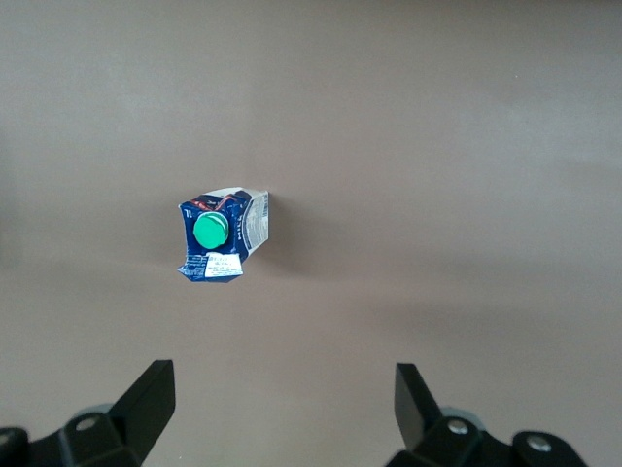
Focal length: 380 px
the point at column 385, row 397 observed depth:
0.600 m.
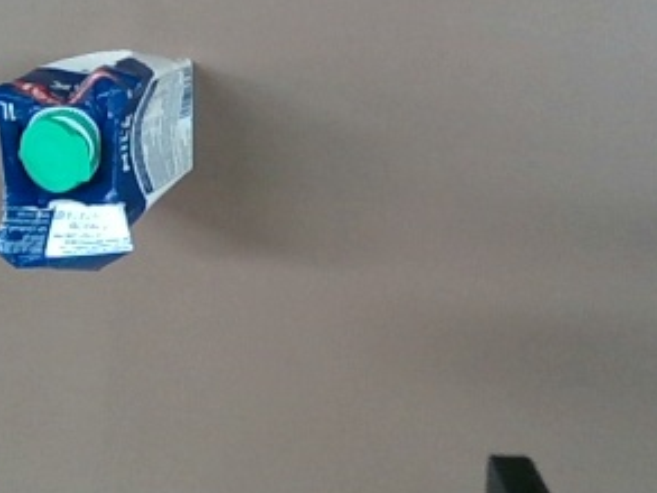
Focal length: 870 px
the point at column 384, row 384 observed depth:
0.593 m.
